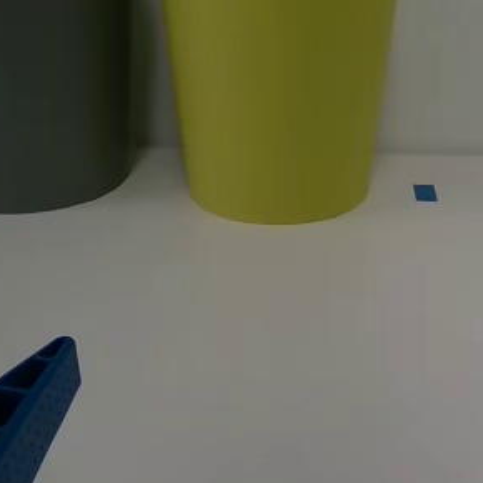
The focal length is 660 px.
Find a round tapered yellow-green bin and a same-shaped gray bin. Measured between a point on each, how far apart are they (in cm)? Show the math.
Round tapered yellow-green bin: at (280, 55), depth ≈ 45.5 cm
Same-shaped gray bin: at (27, 49), depth ≈ 46.9 cm
Difference in the image plane ≈ 18.4 cm
Depth difference = 46.9 − 45.5 = 1.4 cm
Total distance = √(difference in the image plane² + depth difference²) = √(18.4² + 1.4²) = 18.5 cm
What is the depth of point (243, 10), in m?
0.440
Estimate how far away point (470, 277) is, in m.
0.445
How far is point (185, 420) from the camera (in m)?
0.311
